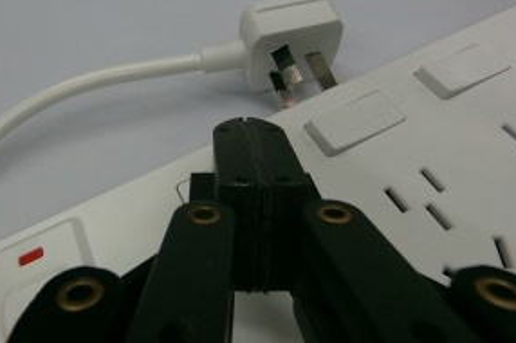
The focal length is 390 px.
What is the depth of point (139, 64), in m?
0.15
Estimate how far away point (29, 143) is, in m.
0.16
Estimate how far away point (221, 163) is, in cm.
8.5
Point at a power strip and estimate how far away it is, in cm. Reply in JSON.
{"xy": [448, 141], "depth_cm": 11.6}
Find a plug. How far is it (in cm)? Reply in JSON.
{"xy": [284, 51], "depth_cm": 14.4}
